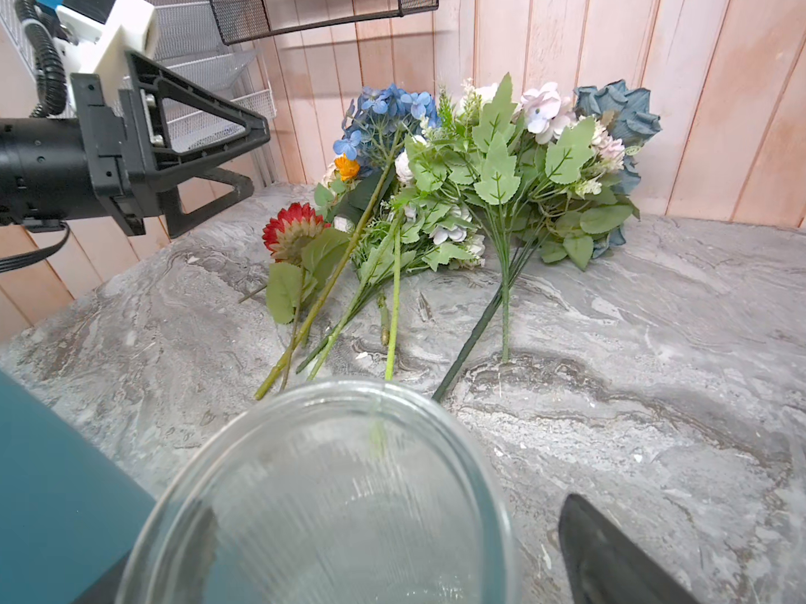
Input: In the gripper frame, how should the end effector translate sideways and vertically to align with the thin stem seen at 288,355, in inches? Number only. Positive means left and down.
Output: [3.5, 5.0]
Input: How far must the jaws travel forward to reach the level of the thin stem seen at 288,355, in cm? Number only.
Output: 25.7
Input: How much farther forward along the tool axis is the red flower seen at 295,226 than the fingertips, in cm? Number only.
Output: 41.1
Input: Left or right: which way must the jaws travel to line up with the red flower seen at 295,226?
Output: left
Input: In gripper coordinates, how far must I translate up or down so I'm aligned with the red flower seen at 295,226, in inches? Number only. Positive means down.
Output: 1.9
